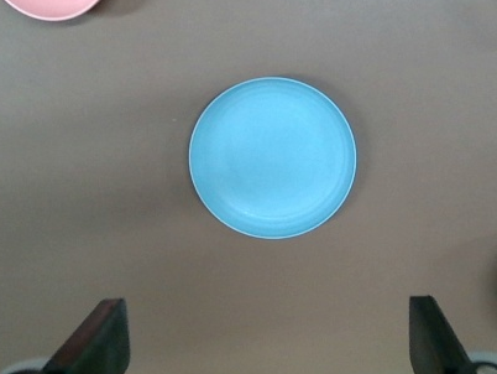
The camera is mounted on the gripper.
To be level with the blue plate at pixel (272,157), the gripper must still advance 16.6 in.
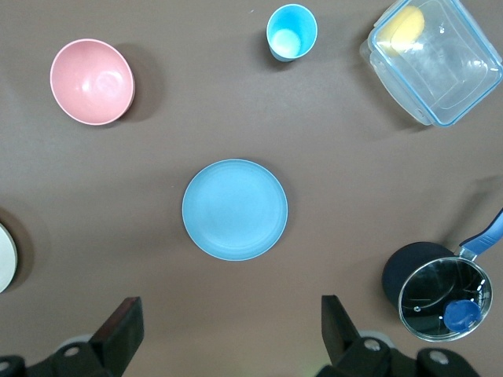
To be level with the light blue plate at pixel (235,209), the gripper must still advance 16.7 in.
